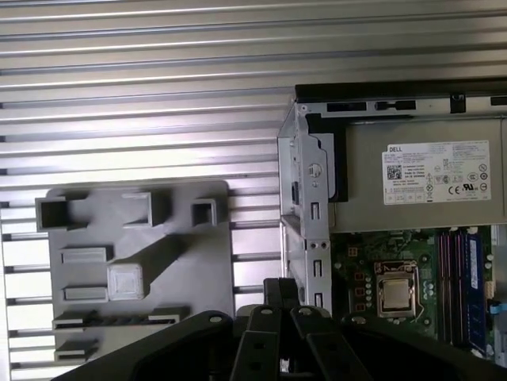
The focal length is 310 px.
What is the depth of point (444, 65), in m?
0.370
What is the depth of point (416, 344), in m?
0.095
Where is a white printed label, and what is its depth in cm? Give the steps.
Pixel: (435, 172)
Edges: (383, 175), (490, 170)
Size in the image = √((490 − 383)² + (175 − 170)²) = 107 px
True size ≈ 7.7 cm
Distance from the camera = focal length × true size / size in the image = 310 × 7.7 / 107 = 22.3 cm
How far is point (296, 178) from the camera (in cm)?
32.5
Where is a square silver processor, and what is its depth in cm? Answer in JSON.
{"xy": [393, 292], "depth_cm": 36.1}
